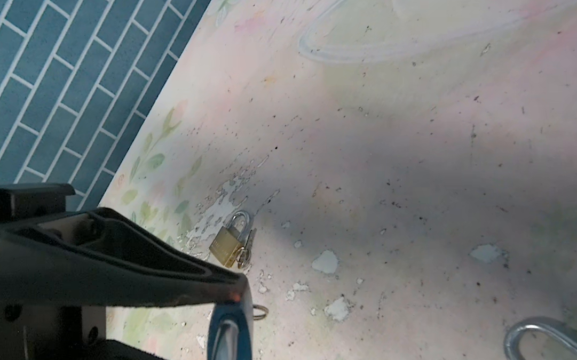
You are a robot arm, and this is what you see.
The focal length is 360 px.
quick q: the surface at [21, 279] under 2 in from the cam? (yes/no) no
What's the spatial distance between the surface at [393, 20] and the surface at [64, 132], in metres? about 0.560 m
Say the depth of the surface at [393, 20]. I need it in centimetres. about 35.6 cm
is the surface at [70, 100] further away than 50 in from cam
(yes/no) no
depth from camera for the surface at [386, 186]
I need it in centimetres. about 28.4 cm
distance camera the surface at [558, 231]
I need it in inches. about 8.5 in
